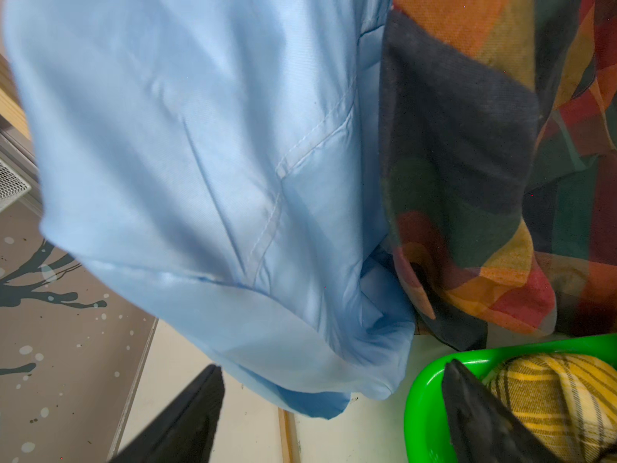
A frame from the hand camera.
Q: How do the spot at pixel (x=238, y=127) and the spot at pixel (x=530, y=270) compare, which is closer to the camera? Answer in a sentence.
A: The nearer to the camera, of the spot at pixel (x=238, y=127) and the spot at pixel (x=530, y=270), is the spot at pixel (x=238, y=127).
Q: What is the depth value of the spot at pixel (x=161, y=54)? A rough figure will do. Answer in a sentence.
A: The distance from the camera to the spot at pixel (x=161, y=54) is 71 mm.
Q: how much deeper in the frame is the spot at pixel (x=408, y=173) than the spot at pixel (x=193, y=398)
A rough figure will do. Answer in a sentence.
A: The spot at pixel (x=408, y=173) is farther from the camera than the spot at pixel (x=193, y=398) by 39 mm.
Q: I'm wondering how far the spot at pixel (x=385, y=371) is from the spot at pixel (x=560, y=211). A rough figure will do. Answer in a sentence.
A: From the spot at pixel (x=560, y=211) to the spot at pixel (x=385, y=371) it is 316 mm.
